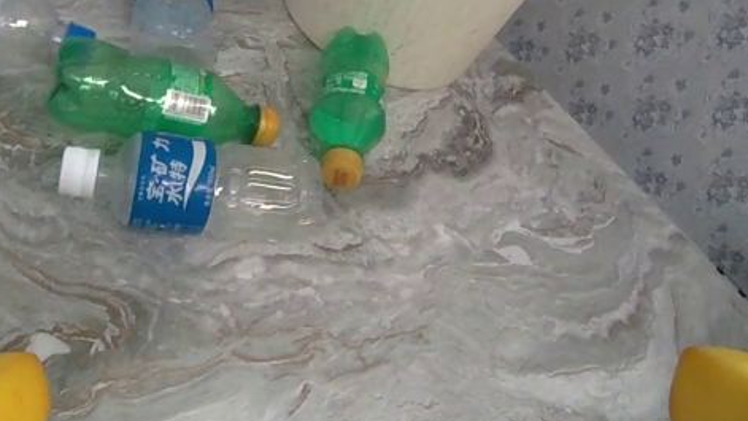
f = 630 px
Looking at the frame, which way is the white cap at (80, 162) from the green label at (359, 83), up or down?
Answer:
down
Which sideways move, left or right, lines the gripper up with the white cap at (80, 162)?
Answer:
left
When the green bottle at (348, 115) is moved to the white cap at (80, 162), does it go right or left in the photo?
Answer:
left
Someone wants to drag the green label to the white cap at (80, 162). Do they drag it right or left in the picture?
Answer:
left
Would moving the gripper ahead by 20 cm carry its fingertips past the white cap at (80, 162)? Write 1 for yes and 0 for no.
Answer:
0
